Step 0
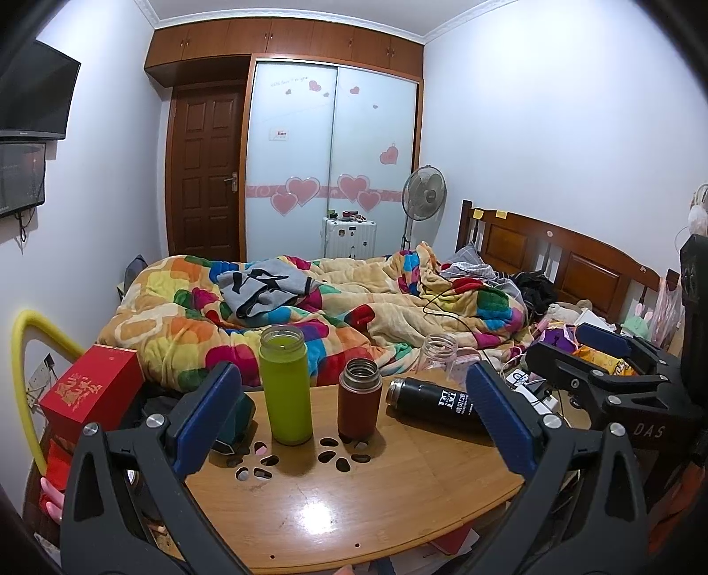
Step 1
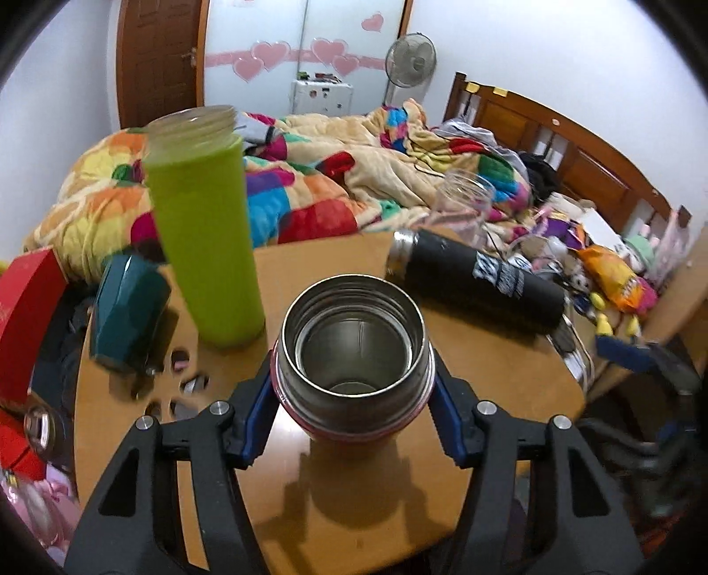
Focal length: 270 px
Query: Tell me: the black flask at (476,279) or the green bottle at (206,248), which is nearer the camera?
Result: the green bottle
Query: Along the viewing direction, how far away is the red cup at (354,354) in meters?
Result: 0.13 m
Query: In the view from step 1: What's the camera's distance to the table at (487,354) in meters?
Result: 0.25 m
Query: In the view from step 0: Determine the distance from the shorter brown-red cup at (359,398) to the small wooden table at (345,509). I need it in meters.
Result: 0.16 m
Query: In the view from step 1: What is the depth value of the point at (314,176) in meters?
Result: 0.54 m
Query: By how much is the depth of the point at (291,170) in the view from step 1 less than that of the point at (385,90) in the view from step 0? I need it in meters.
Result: 1.46 m
